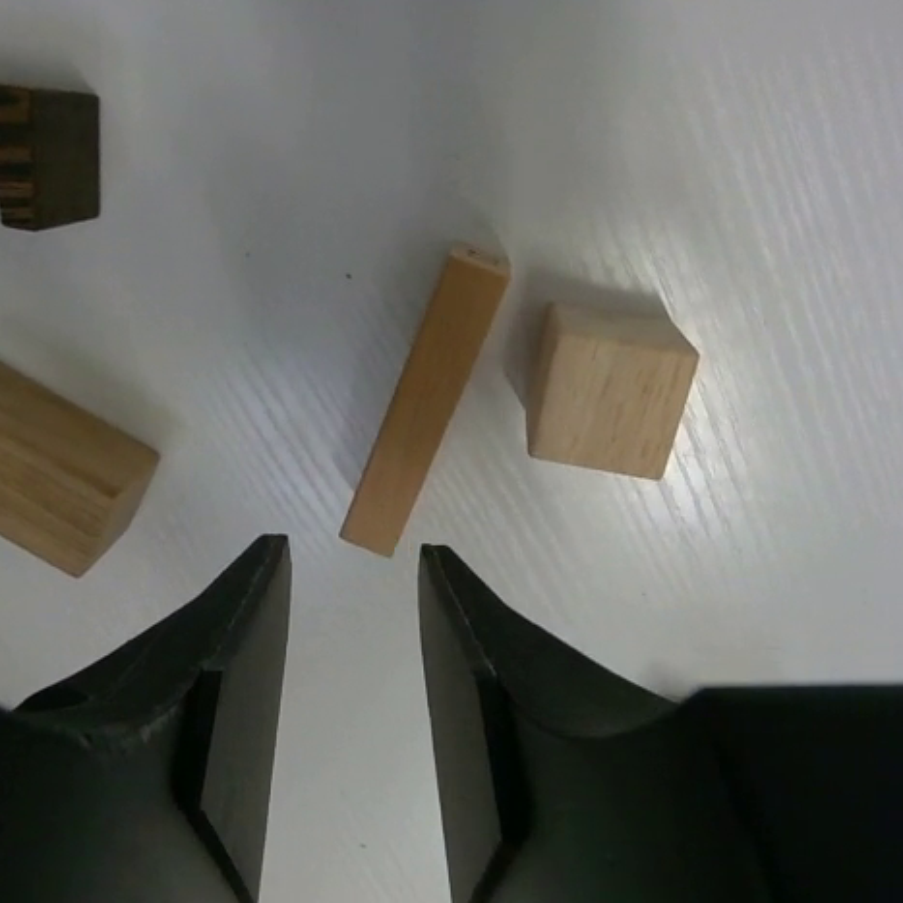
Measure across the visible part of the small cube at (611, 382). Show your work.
Actual span ≈ 3.6 cm
Opposite edges: (595, 469), (625, 315)
Apparent span = √((625 − 595)² + (469 − 315)²) = 157 px
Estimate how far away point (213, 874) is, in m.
0.080
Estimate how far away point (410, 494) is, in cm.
18.5
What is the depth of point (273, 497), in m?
0.216
